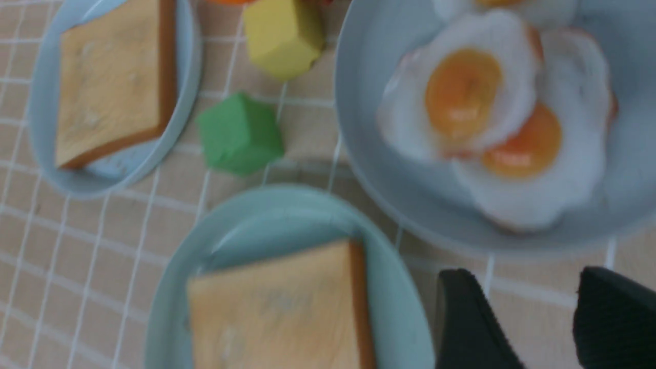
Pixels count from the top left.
point 220,354 camera distance = 26.8 cm
point 457,322 camera distance = 9.1 cm
point 374,243 camera distance = 24.8 cm
point 290,245 camera distance = 28.3 cm
point 446,101 camera distance = 22.9 cm
